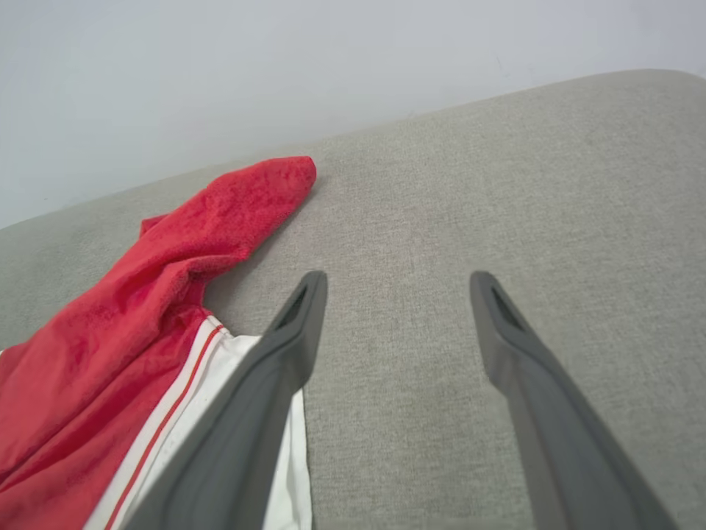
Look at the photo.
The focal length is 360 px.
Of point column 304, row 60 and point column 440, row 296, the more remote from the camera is point column 304, row 60.
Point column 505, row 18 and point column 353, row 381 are 52.8 centimeters apart.
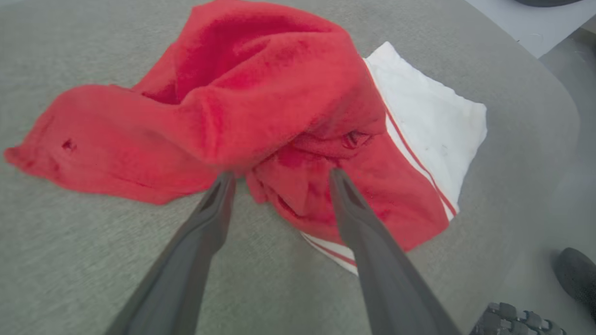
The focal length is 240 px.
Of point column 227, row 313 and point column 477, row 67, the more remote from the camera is point column 477, row 67.
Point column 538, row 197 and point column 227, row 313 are 29.9 centimeters apart.
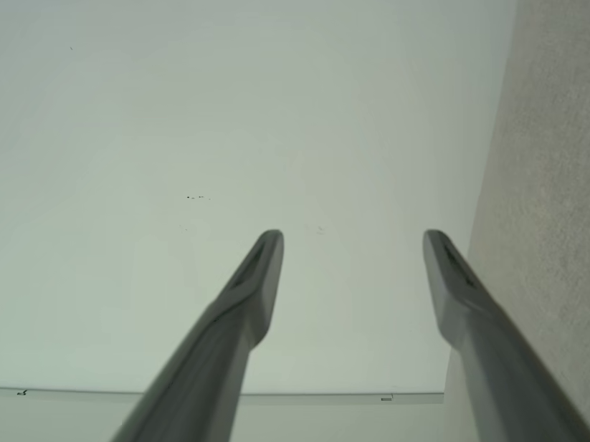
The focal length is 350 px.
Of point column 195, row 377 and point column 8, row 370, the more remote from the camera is point column 8, row 370.
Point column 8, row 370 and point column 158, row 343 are 51.3 centimeters apart.
